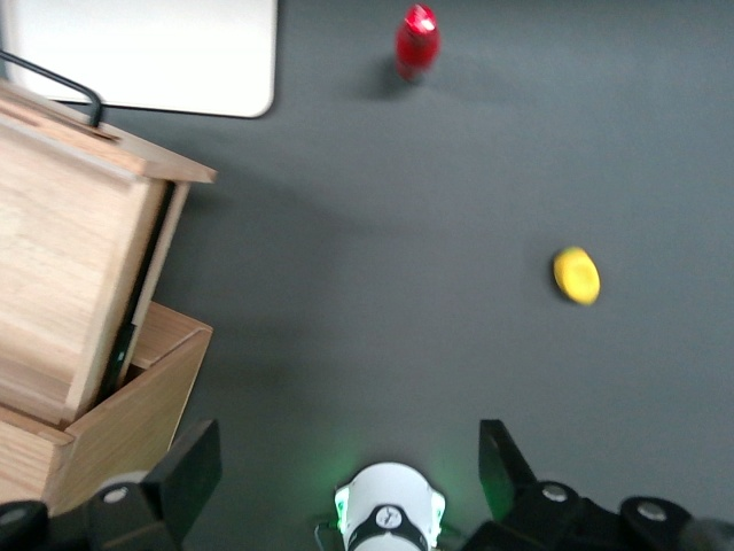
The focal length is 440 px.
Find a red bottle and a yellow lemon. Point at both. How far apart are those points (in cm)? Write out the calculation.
Red bottle: pixel (416, 39), depth: about 45.7 cm
Yellow lemon: pixel (575, 270), depth: about 62.5 cm
Offset across the image: about 33.9 cm
Depth offset = 62.5 - 45.7 = 16.8 cm
Total distance = sqrt(offset across the image^2 + depth offset^2) = sqrt(33.9^2 + 16.8^2) = 37.8 cm
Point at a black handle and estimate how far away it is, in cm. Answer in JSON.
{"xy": [98, 108], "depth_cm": 39.2}
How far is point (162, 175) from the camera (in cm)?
40.2
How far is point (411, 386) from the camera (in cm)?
72.5
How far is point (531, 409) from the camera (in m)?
0.72
